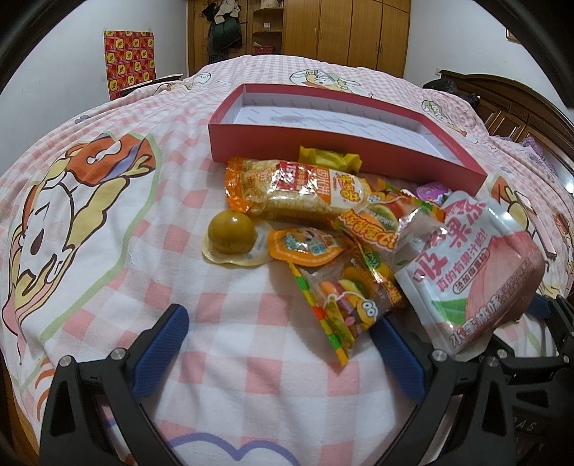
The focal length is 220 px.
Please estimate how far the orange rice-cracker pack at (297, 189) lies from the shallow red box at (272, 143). About 4.7 cm.
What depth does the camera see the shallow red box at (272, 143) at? 14.4 cm, roughly.
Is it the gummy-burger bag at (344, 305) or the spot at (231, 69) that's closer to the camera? The gummy-burger bag at (344, 305) is in front.
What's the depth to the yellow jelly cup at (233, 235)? Around 11.7 cm.
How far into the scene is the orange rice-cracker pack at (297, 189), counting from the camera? Depth: 12.4 cm.
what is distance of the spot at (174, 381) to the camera 7.1 cm.
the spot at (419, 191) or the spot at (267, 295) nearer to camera The spot at (267, 295) is closer to the camera.
